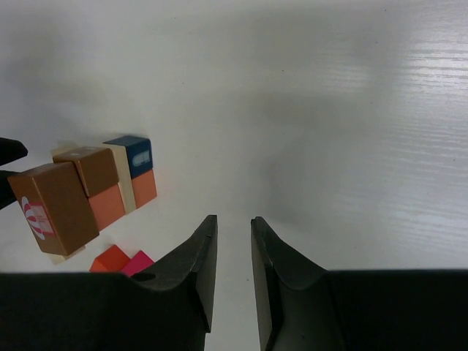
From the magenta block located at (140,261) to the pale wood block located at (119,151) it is 146 mm.
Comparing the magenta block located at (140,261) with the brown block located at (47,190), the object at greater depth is the magenta block.
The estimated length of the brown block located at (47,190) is 62 mm.
